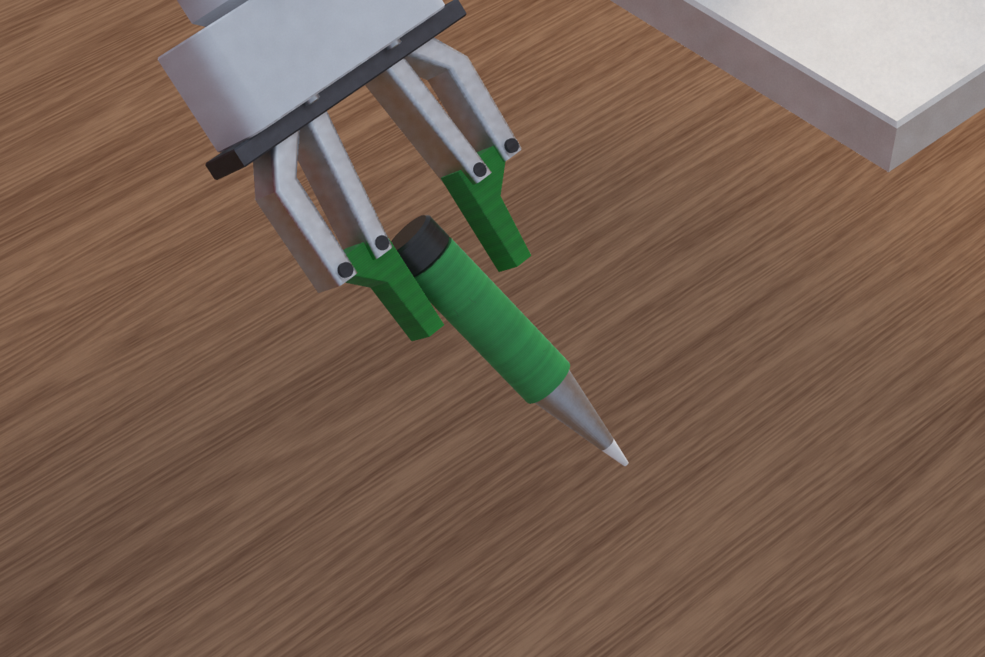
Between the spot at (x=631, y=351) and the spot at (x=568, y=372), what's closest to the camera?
the spot at (x=568, y=372)
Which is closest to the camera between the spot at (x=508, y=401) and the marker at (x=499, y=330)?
The marker at (x=499, y=330), by the look of it.
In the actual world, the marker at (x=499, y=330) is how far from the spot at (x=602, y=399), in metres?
Looks like 1.25 m.
